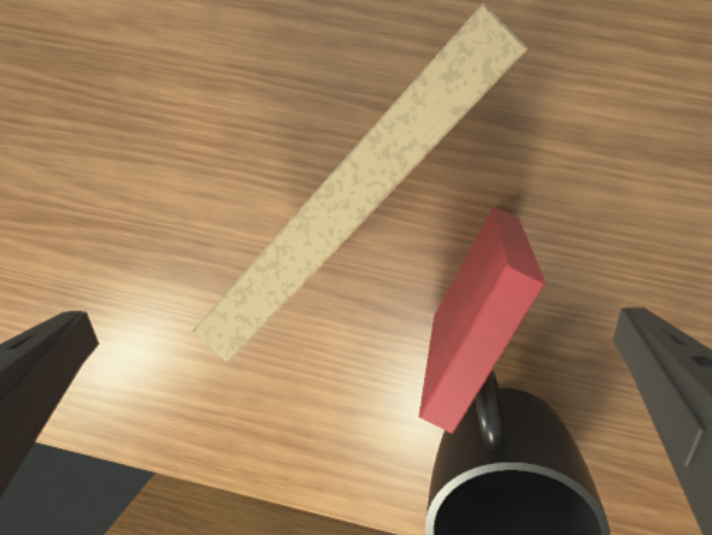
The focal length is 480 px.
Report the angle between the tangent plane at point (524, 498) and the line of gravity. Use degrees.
11°

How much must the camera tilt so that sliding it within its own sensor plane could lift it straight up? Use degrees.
66°

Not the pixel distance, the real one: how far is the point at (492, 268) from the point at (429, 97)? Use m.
0.076 metres

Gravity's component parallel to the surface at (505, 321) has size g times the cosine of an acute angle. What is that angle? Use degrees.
90°

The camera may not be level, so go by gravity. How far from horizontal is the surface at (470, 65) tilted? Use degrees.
0°

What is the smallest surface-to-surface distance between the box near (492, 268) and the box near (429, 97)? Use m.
0.046 metres

